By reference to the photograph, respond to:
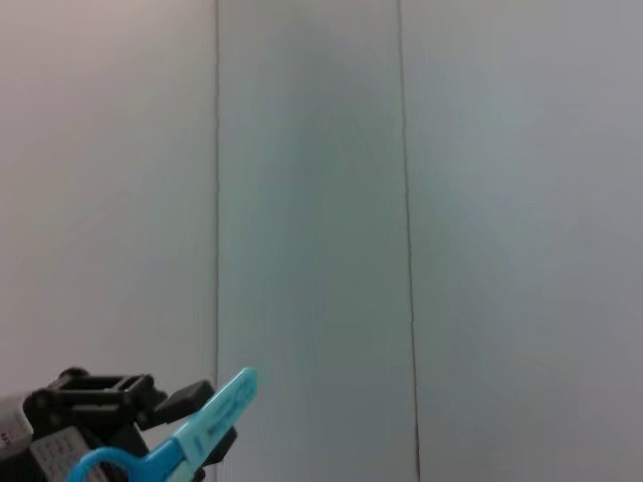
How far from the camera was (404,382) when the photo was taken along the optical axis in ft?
2.19

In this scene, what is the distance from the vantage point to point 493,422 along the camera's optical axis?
0.58m

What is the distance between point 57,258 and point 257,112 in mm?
360

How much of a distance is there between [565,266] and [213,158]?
649 mm

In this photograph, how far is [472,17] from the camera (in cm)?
64.4

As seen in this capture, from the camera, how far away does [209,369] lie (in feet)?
3.15

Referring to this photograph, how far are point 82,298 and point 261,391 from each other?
0.29 metres

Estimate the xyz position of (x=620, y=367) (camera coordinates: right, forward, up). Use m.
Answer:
(0.233, 0.490, -0.099)

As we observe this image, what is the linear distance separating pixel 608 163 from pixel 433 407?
294 mm

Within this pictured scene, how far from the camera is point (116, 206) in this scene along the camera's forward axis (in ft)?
3.03

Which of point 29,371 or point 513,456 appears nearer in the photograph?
point 513,456

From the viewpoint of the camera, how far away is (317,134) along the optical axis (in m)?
0.83

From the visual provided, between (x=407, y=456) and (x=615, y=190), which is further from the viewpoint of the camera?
(x=407, y=456)

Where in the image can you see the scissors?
(172, 442)

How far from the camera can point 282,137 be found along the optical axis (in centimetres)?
88.9

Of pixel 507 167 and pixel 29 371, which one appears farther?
pixel 29 371

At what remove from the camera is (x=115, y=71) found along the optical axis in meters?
0.95

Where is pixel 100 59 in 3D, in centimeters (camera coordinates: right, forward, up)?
(-34.9, 94.4, 28.1)
